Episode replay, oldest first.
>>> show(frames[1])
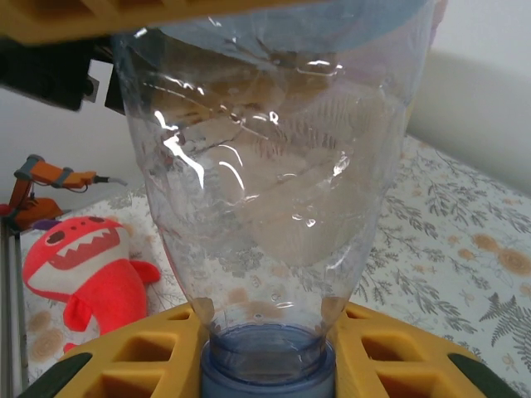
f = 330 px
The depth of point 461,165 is 57.1 centimetres.
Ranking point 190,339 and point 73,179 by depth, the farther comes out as point 73,179.
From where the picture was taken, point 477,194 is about 51.7 centimetres away.
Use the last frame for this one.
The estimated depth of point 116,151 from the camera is 63.8 centimetres.
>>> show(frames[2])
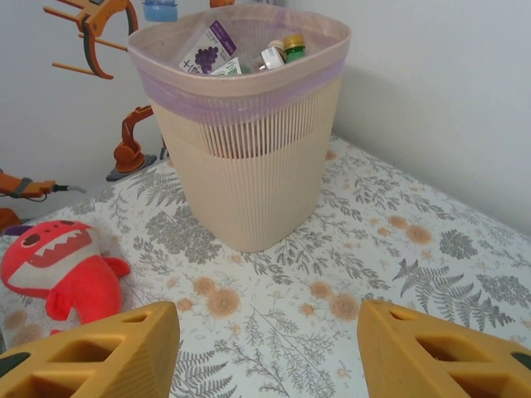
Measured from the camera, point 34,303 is 47.7 centimetres away.
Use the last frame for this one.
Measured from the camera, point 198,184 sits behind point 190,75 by 15.5 centimetres.
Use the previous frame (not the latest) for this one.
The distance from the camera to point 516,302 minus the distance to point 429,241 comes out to -7.5 centimetres.
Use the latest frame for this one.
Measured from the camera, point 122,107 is 68.0 centimetres away.
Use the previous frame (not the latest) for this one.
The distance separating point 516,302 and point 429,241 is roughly 11.9 centimetres.
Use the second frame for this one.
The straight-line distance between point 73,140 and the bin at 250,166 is 44.7 centimetres.
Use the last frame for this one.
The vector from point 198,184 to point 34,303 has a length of 29.9 centimetres.
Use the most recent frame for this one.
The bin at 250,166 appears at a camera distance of 40.2 centimetres.
